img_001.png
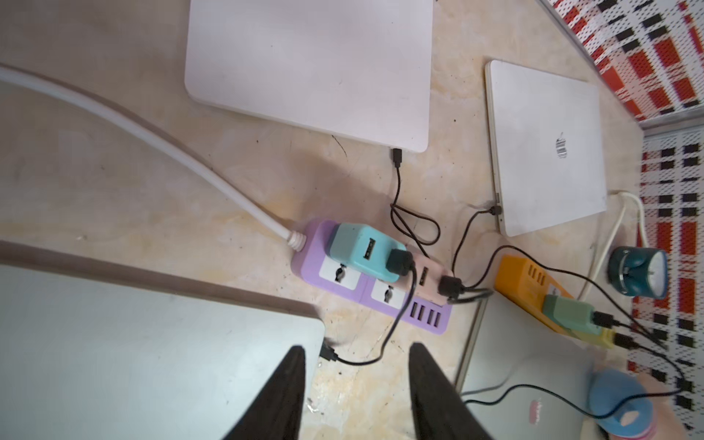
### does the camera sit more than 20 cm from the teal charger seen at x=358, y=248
no

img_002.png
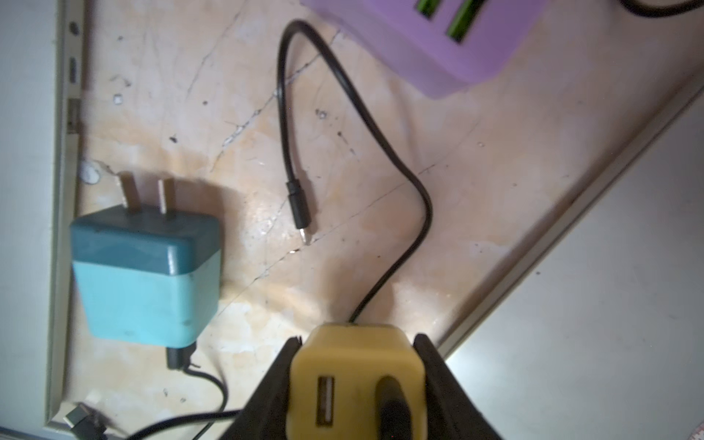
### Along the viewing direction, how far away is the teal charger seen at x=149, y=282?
8.8 cm

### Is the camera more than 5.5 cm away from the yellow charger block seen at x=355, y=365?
yes

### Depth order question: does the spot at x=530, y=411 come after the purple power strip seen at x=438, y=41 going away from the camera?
yes

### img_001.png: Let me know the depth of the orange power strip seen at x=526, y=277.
30.0 cm

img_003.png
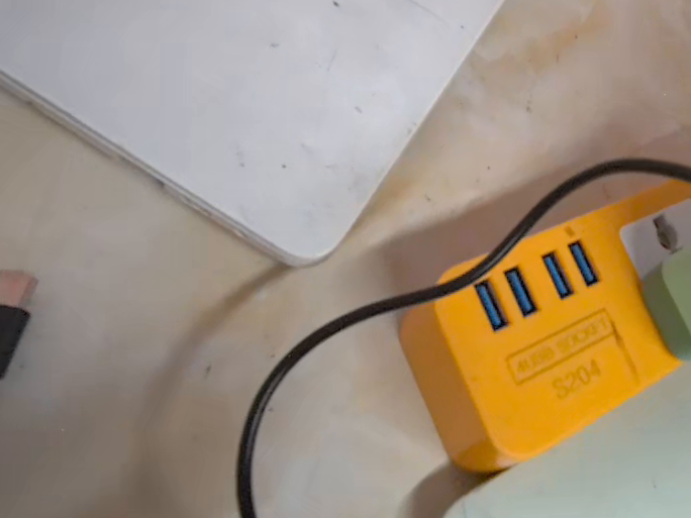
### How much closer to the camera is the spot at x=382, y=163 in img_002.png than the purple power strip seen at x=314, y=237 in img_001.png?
8.2 cm

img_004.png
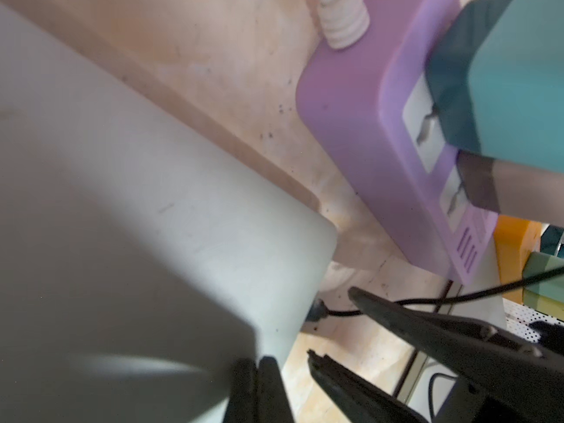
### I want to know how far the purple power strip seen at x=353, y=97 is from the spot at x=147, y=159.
5.7 cm

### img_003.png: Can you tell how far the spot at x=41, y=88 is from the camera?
18.9 cm

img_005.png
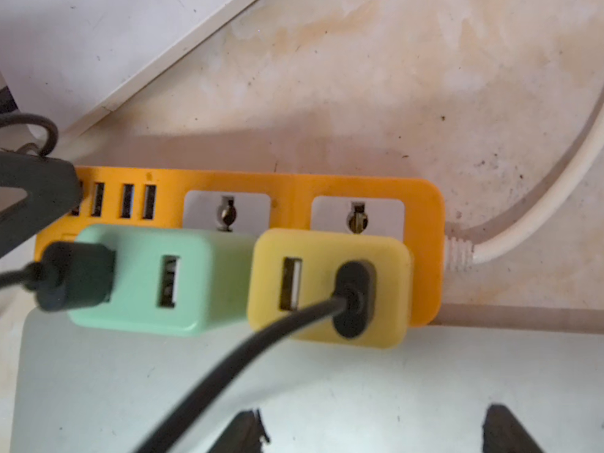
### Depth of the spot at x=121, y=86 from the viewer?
20.0 cm

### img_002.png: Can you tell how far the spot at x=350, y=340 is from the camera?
8.5 cm

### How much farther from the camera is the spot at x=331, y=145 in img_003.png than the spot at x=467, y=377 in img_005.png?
4.8 cm

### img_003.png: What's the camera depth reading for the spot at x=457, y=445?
17.9 cm

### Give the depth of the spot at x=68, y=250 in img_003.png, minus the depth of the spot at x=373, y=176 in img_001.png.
-5.2 cm

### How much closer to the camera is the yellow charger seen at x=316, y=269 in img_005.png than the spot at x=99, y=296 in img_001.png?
3.5 cm

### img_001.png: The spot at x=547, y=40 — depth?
38.8 cm

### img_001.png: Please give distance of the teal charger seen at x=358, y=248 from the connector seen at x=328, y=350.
10.8 cm

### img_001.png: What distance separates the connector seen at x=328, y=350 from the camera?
20.8 cm

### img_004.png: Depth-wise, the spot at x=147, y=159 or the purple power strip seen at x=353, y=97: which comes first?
the spot at x=147, y=159

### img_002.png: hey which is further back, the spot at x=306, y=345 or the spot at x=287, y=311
the spot at x=287, y=311

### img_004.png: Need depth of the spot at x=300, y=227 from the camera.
9.8 cm

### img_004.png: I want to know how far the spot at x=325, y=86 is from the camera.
8.9 cm

